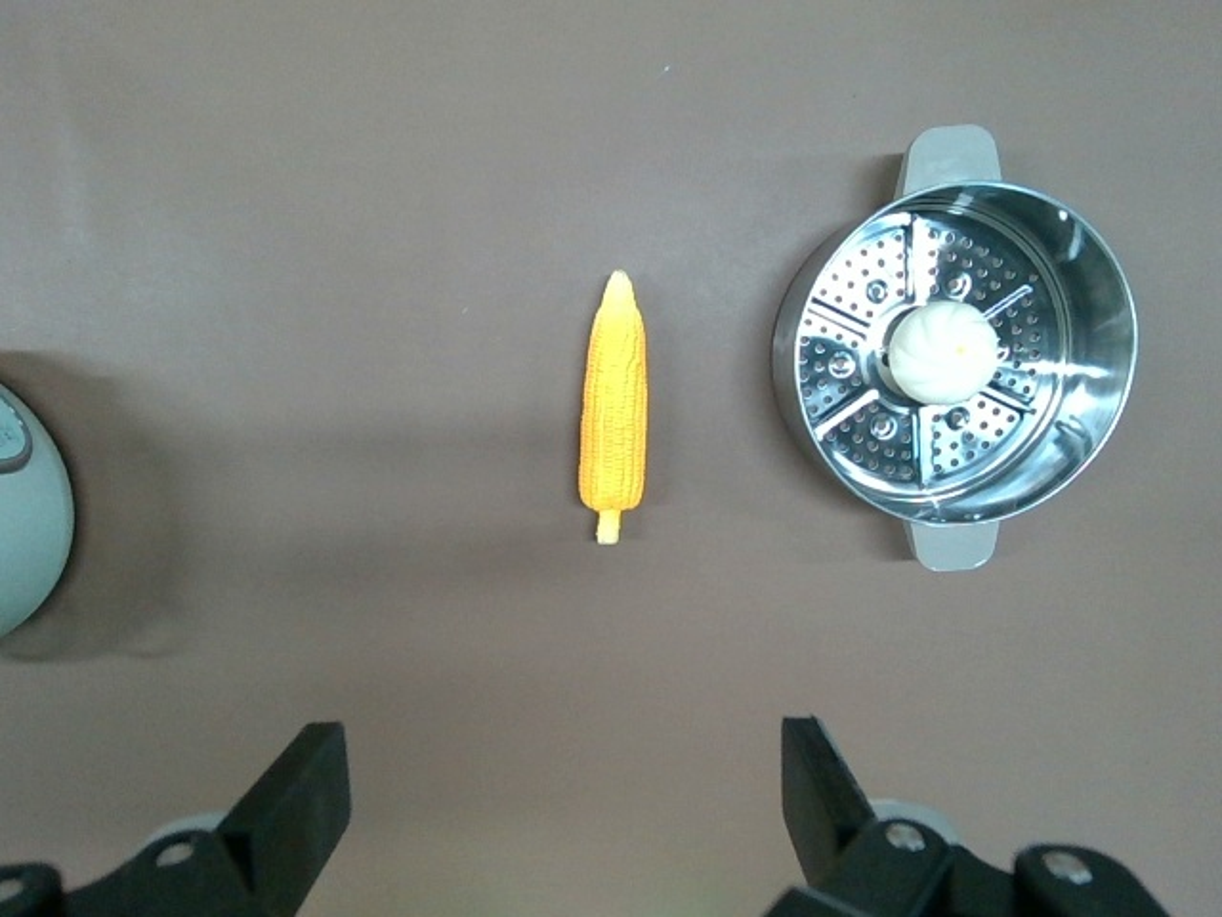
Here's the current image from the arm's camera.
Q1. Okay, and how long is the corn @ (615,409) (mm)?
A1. 206 mm

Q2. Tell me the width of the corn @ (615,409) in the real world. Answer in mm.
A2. 50 mm

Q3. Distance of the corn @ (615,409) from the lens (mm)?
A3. 546 mm

